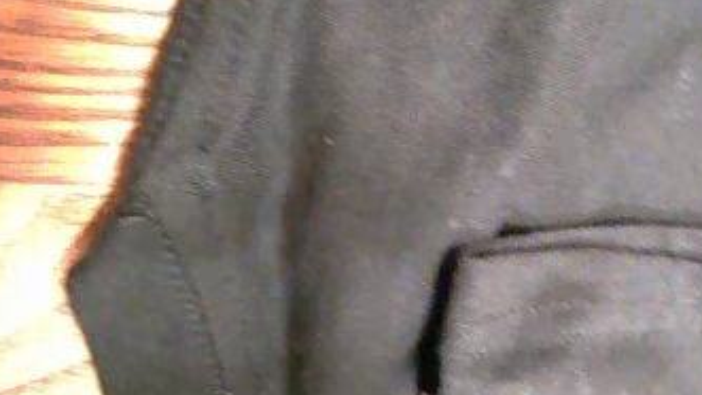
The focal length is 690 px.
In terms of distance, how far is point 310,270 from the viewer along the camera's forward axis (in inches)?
5.36

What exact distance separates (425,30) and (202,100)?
0.042 meters

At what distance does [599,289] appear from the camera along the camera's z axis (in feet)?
0.494

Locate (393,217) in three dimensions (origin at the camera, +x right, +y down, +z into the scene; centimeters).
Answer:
(0.9, 0.4, 13.7)

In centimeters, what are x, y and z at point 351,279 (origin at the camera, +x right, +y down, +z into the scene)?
(0.1, 1.6, 13.8)

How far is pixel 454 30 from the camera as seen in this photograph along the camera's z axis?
0.132m

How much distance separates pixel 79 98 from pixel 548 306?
0.329 feet

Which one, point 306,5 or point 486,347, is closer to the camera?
point 306,5

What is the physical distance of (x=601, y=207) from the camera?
0.483 ft

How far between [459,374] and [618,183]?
0.181 feet

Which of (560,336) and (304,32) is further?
(560,336)

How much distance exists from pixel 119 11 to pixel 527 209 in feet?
0.275

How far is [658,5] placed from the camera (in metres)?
0.140

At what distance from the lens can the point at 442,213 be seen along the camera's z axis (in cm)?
13.9

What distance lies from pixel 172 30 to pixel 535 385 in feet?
0.344

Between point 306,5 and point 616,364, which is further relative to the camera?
point 616,364

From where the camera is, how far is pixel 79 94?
12.1 cm

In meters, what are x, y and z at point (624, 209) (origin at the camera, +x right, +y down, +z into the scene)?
(0.062, 0.002, 0.149)

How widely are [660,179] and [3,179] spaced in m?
0.129

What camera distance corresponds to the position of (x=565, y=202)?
0.145 metres

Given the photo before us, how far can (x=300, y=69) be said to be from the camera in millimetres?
127
